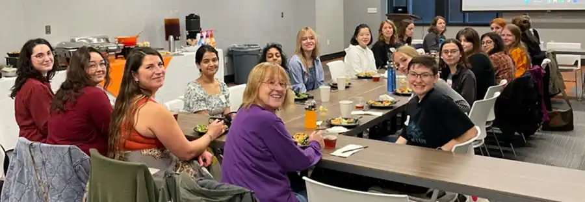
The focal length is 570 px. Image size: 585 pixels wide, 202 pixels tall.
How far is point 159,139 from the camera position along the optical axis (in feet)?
8.38

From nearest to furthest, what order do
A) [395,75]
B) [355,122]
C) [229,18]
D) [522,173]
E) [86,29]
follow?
[522,173]
[355,122]
[395,75]
[86,29]
[229,18]

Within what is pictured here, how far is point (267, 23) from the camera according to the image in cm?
1023

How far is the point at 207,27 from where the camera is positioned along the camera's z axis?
28.6ft

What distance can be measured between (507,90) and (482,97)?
34cm

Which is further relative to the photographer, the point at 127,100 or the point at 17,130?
the point at 17,130

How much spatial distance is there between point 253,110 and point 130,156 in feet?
2.08

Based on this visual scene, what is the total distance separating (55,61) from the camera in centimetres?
391

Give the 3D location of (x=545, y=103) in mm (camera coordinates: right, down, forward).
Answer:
(2638, 27, 5969)

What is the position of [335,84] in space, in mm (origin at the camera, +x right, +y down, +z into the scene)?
(364, -139, 4891)

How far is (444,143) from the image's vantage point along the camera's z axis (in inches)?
112

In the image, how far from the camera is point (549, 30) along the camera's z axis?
11.1 m

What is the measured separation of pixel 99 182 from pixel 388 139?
2.43 m

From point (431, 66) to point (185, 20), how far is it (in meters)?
5.80

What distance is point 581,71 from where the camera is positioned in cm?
836

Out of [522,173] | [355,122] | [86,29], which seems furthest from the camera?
[86,29]

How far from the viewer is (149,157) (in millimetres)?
2602

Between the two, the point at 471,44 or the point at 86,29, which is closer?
the point at 471,44

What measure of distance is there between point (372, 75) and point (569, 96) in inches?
150

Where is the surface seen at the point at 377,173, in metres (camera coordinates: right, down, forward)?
(0.35, 0.29, 2.31)

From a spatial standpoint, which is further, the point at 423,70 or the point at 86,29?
the point at 86,29

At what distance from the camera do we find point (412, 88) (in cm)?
304

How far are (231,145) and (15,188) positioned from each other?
1.18 meters
